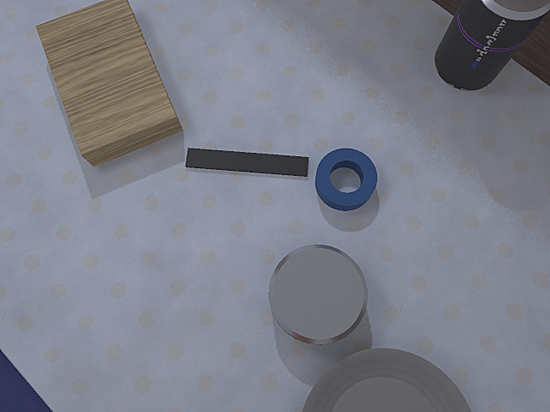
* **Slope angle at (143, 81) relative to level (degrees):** 0
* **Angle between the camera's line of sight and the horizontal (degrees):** 74
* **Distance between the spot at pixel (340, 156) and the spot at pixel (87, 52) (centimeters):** 27.2
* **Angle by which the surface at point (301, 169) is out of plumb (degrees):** 90
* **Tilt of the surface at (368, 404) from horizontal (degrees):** 0
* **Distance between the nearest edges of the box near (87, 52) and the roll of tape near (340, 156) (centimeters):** 14.2
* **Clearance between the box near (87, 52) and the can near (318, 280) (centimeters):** 16.9
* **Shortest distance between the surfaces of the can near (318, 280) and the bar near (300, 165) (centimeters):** 7.4
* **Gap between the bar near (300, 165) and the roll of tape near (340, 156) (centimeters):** 0.8
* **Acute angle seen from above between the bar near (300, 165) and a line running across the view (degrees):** 5
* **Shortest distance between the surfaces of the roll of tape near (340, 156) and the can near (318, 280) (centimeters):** 4.2
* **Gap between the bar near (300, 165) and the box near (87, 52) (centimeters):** 2.1
